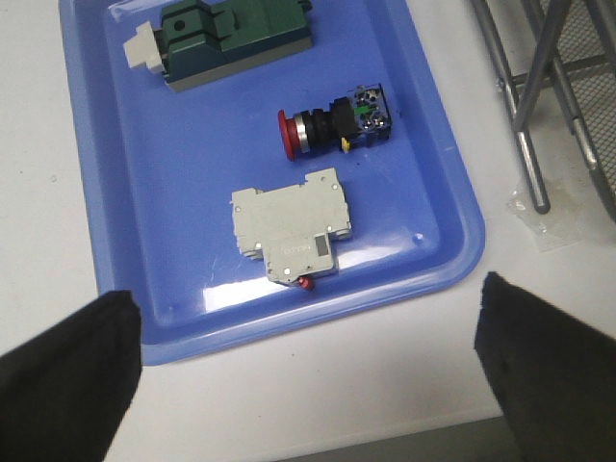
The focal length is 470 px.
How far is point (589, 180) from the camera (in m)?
0.328
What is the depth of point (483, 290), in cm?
9.9
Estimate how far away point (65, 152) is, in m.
0.389
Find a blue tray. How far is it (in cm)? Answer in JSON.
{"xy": [166, 154], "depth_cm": 37.3}
